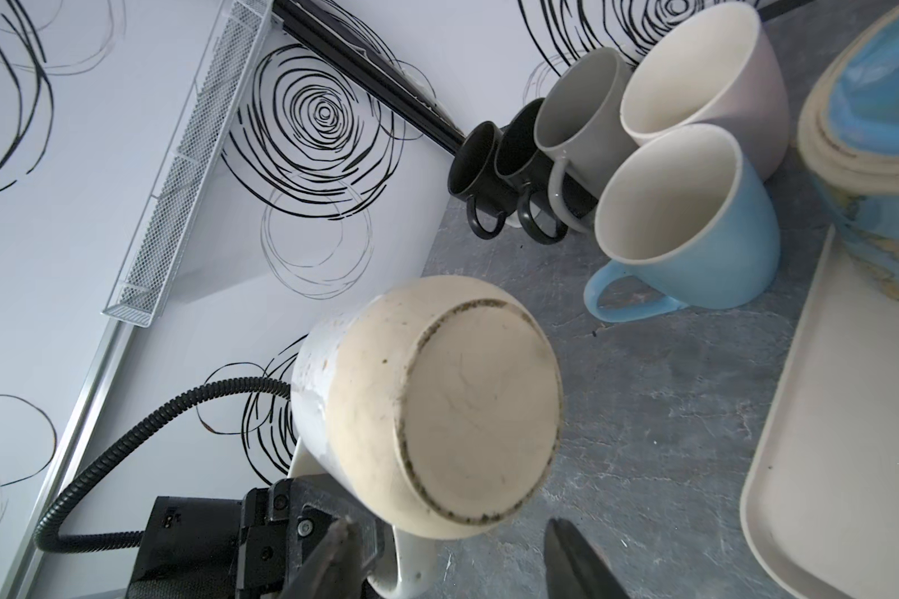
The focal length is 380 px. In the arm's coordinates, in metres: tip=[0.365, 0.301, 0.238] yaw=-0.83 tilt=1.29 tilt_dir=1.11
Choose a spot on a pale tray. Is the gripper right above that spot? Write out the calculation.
Pale tray: pixel (874, 492)
Going straight down, the gripper lands at: (465, 541)
Error right in the picture ~ 0.060 m
Error up in the picture ~ 0.030 m
Picture right, in the arm's axes = (cos(yaw), sin(yaw)) = (cos(-0.83), sin(-0.83)) = (0.675, -0.738)
Picture up, in the arm's axes = (-sin(yaw), cos(yaw)) = (0.738, 0.675)
Move = error right * picture right + error up * picture up = 0.060 * (0.675, -0.738) + 0.030 * (0.738, 0.675) = (0.063, -0.024) m
Goal = tip + move = (0.365, 0.301) + (0.063, -0.024) = (0.428, 0.277) m
Distance to move = sqrt(0.063**2 + (-0.024)**2) = 0.067 m
Lined up (within 0.02 m)? 0.067 >= 0.02, so no
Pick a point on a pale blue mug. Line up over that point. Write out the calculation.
Pale blue mug: pixel (686, 170)
Going straight down, the gripper lands at: (465, 541)
Error right in the picture ~ 0.071 m
Error up in the picture ~ 0.196 m
Picture right, in the arm's axes = (cos(yaw), sin(yaw)) = (cos(-0.83), sin(-0.83)) = (0.675, -0.738)
Picture up, in the arm's axes = (-sin(yaw), cos(yaw)) = (0.738, 0.675)
Move = error right * picture right + error up * picture up = 0.071 * (0.675, -0.738) + 0.196 * (0.738, 0.675) = (0.193, 0.080) m
Goal = tip + move = (0.365, 0.301) + (0.193, 0.080) = (0.558, 0.381) m
Distance to move = sqrt(0.193**2 + 0.080**2) = 0.209 m
Lined up to begin with (within 0.02 m)? 0.209 >= 0.02, so no
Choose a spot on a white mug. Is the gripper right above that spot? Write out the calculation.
White mug: pixel (709, 75)
Going straight down, the gripper lands at: (465, 541)
Error right in the picture ~ 0.108 m
Error up in the picture ~ 0.259 m
Picture right, in the arm's axes = (cos(yaw), sin(yaw)) = (cos(-0.83), sin(-0.83)) = (0.675, -0.738)
Picture up, in the arm's axes = (-sin(yaw), cos(yaw)) = (0.738, 0.675)
Move = error right * picture right + error up * picture up = 0.108 * (0.675, -0.738) + 0.259 * (0.738, 0.675) = (0.264, 0.095) m
Goal = tip + move = (0.365, 0.301) + (0.264, 0.095) = (0.629, 0.396) m
Distance to move = sqrt(0.264**2 + 0.095**2) = 0.281 m
Lined up (within 0.02 m)? 0.281 >= 0.02, so no
